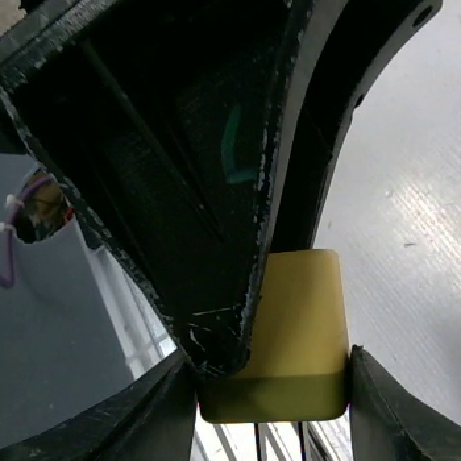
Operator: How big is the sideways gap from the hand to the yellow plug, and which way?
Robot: right by 0.5 centimetres
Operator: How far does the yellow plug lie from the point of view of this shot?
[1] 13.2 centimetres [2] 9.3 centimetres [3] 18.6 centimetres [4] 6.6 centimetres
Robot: 1
